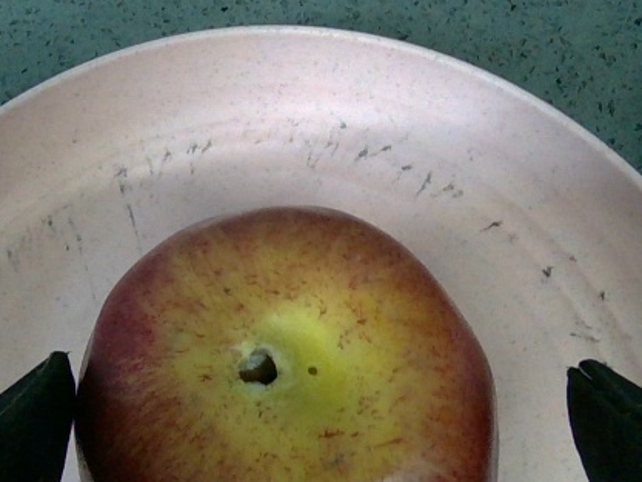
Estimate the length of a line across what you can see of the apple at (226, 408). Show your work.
True size ~ 6.5 cm
Endpoints: (77, 408), (493, 408)
Size in pixels = 493 - 77 = 416 px
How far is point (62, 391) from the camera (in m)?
0.093
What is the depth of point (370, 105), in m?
0.171
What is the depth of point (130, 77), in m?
0.168
